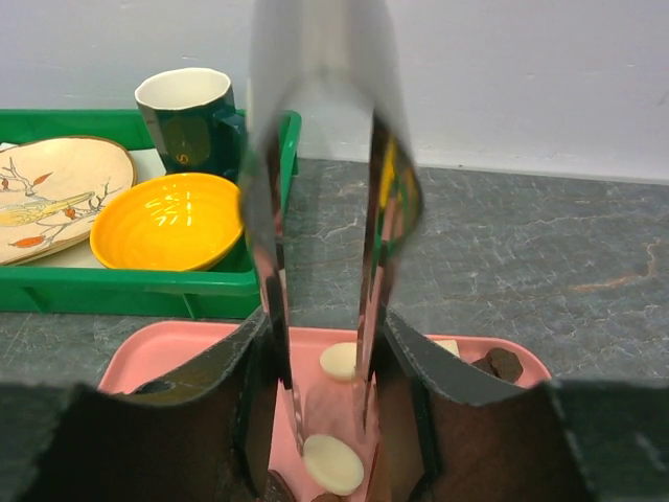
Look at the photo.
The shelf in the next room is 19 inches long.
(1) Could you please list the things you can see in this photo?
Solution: A green rack, a patterned plate, a yellow bowl, a dark green mug, a pink tray with pale and brown pieces, and a gripper.
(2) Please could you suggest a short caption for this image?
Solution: Gripper above a pink tray
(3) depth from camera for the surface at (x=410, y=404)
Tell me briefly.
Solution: About 77 millimetres from the camera.
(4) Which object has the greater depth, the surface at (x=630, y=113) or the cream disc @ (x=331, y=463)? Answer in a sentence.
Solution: The surface at (x=630, y=113) is further.
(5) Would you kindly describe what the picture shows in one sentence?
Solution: A gripper reaches down over a pink tray of pale and brown pieces on a grey surface, with a green container of dishes behind it.
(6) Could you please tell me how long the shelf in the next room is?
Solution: 19 inches
